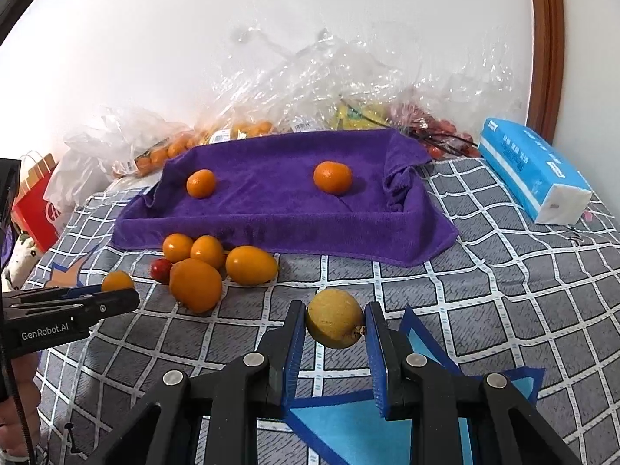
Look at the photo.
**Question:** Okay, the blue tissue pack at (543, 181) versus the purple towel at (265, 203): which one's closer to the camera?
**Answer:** the blue tissue pack

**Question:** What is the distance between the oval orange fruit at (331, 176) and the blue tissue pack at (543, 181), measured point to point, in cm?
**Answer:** approx. 23 centimetres

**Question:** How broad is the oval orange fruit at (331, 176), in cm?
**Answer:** approx. 4 centimetres

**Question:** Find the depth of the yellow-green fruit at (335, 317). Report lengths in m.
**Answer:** approx. 0.11 metres

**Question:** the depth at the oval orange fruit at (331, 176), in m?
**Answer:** approx. 0.28 metres

